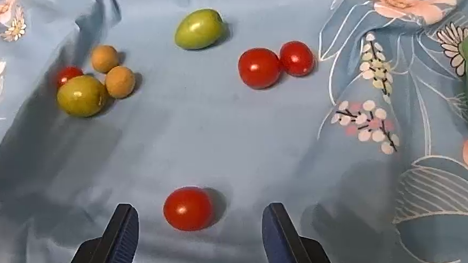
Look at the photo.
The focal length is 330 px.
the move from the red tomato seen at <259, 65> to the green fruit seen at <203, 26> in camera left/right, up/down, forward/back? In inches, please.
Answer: 1.6 to the left, then 1.6 up, then 1.5 forward
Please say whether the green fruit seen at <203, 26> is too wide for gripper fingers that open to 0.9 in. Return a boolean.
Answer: True
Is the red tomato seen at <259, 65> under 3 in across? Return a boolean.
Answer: True
